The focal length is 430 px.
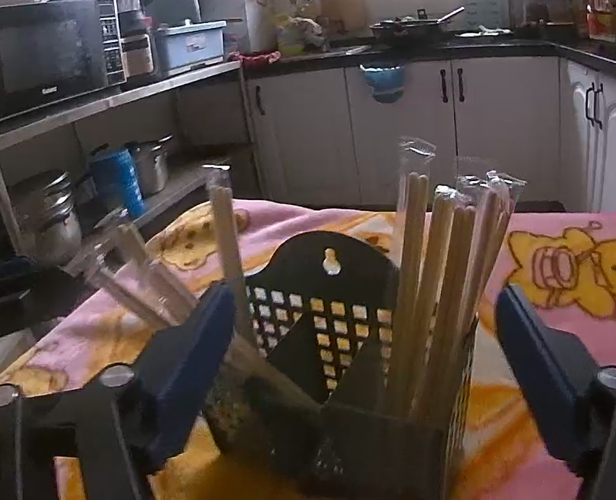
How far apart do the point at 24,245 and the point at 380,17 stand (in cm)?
186.4

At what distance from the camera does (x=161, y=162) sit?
1351 millimetres

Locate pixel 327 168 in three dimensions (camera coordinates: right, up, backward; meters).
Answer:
(0.082, 0.344, -1.785)

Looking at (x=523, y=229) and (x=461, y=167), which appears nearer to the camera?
(x=523, y=229)

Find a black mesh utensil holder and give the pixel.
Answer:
(369, 428)

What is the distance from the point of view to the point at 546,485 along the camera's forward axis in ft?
0.73

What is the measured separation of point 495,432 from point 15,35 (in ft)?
3.67

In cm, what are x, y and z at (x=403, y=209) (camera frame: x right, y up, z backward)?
(5.2, 2.2, -22.9)

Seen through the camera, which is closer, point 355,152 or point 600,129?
point 600,129

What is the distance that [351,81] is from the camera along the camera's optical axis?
1.56 m

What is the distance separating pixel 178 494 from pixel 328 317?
18.1 centimetres

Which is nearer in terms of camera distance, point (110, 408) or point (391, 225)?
point (110, 408)

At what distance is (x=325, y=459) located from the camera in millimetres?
250

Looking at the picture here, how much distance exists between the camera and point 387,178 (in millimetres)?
1723

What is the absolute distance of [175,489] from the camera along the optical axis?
27.7cm

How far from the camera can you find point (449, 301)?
208 mm

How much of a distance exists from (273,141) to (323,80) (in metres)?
0.36

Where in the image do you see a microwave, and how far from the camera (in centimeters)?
[47,57], 84.1 centimeters

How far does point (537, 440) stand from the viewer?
10.10 inches
